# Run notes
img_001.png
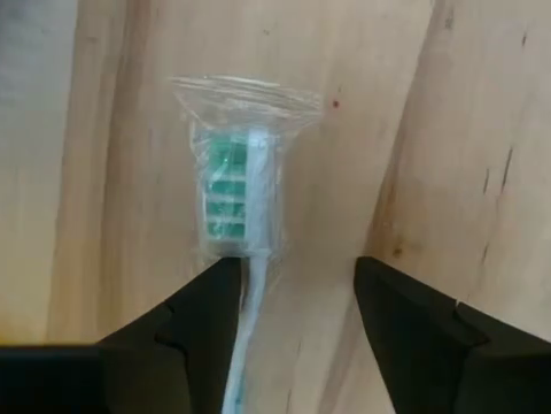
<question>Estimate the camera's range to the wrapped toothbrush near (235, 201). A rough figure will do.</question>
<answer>The camera sees the wrapped toothbrush near (235, 201) at a depth of 10 cm.</answer>
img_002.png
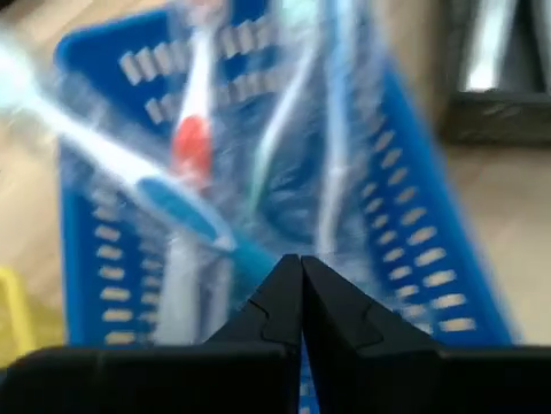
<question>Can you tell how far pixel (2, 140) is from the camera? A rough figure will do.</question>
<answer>Relative to the camera, pixel (2, 140) sits at a depth of 19 cm.</answer>
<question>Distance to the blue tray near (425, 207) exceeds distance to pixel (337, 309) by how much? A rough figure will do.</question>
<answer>Behind pixel (337, 309), at a greater camera distance, sits the blue tray near (425, 207), by 4 cm.</answer>
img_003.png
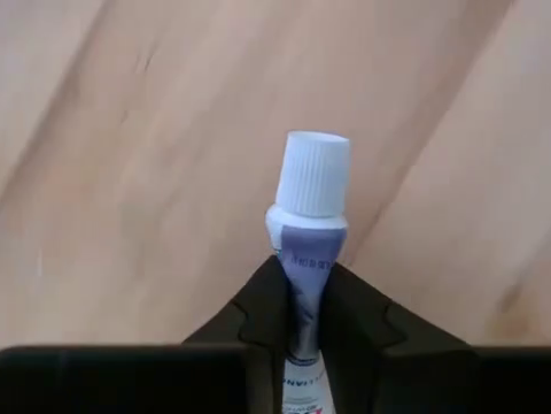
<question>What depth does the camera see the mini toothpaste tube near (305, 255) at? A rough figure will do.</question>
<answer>The image puts the mini toothpaste tube near (305, 255) at a depth of 9 cm.</answer>
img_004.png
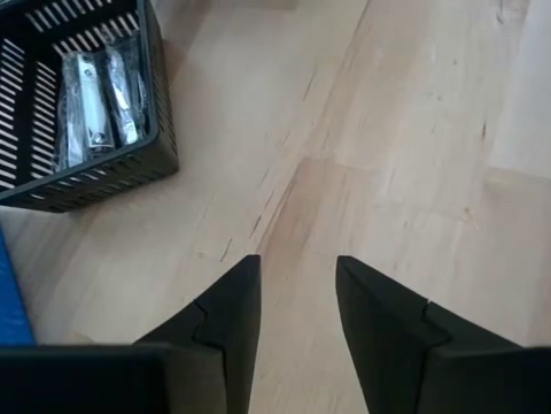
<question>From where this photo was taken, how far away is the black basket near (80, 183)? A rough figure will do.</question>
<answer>Relative to the camera, the black basket near (80, 183) sits at a depth of 20 cm.</answer>
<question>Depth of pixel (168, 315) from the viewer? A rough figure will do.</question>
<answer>The camera depth at pixel (168, 315) is 20 cm.</answer>
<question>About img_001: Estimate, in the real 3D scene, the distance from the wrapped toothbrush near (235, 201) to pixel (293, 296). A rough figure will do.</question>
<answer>The actual distance between the wrapped toothbrush near (235, 201) and pixel (293, 296) is close to 3 cm.</answer>
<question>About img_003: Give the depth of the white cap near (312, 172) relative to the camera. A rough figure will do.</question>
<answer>The white cap near (312, 172) sits 9 cm from the camera.</answer>
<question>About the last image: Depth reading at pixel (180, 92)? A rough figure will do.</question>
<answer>Relative to the camera, pixel (180, 92) sits at a depth of 25 cm.</answer>
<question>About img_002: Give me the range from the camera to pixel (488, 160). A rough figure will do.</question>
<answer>Measured from the camera, pixel (488, 160) is 17 cm away.</answer>
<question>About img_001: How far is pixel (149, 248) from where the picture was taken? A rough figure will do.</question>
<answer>The distance from the camera to pixel (149, 248) comes out to 11 cm.</answer>
